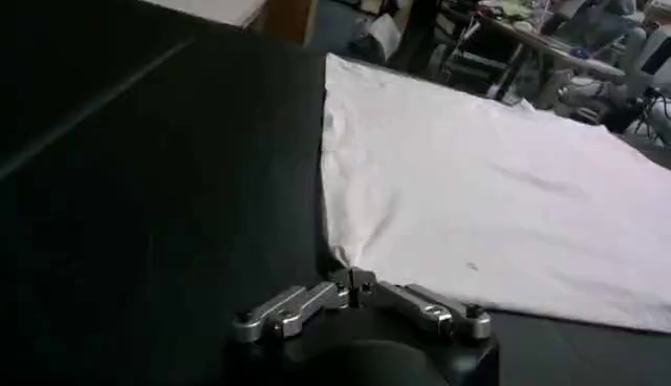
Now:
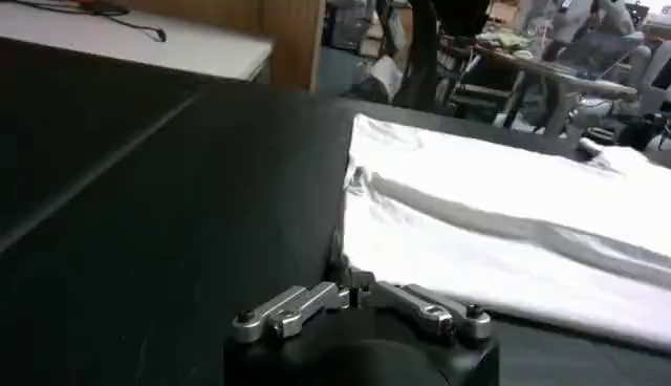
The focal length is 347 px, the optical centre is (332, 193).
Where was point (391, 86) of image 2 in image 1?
[388, 47]
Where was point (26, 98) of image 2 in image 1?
[22, 24]
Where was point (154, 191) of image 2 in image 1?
[153, 124]
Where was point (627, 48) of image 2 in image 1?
[623, 29]
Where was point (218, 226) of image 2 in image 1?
[210, 159]
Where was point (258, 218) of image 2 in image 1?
[246, 156]
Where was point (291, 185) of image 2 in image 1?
[278, 130]
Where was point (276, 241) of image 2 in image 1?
[260, 176]
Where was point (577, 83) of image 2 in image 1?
[568, 60]
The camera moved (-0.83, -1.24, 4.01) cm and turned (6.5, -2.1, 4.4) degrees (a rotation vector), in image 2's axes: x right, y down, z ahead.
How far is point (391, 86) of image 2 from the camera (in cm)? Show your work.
Match in image 1: (388, 47)
Lens distortion: small
With the camera's turn undone = (388, 47) rotated by (-6.5, 2.1, -4.4) degrees = (389, 87)
Shift in x = 389 − 391 = -2 px, too small to triangulate
Estimated depth ≈ 338.1 cm
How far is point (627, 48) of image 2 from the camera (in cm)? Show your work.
Match in image 1: (623, 29)
Lens distortion: small
With the camera's turn undone = (623, 29) rotated by (-6.5, 2.1, -4.4) degrees = (618, 49)
Shift in x = 618 − 627 = -9 px, too small to triangulate
Estimated depth ≈ 162.7 cm
